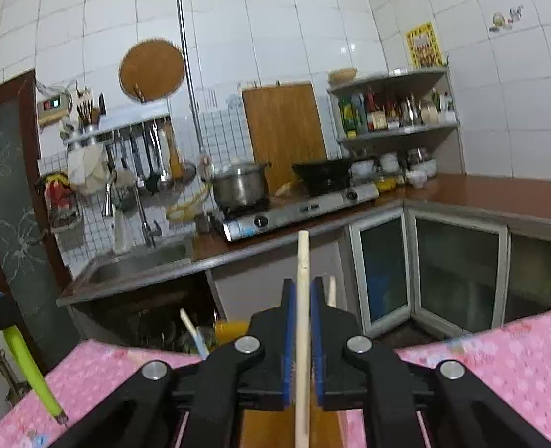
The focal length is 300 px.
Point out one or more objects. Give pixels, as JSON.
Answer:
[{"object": "single wooden chopstick", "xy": [301, 356]}]

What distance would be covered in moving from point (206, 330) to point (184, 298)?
0.937 feet

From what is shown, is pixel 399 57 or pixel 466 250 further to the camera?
pixel 399 57

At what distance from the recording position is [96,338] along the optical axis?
1012 mm

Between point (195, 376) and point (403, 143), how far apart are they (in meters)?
1.974

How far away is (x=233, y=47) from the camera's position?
58.72 inches

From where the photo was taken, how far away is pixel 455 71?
1318 mm

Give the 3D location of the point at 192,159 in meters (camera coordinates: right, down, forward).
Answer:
(-0.440, -0.334, 1.523)

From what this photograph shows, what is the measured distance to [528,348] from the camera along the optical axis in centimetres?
30.3

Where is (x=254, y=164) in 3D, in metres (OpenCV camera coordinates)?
(-0.091, -0.257, 1.286)

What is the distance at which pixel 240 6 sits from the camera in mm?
1449

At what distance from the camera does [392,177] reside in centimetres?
153.9

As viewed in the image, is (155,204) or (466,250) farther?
(155,204)

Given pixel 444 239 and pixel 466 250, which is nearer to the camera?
pixel 466 250

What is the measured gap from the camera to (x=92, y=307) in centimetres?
101.8

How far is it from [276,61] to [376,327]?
1.563 m

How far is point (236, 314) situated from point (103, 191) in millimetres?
950

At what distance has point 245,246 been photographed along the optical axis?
111.0 centimetres
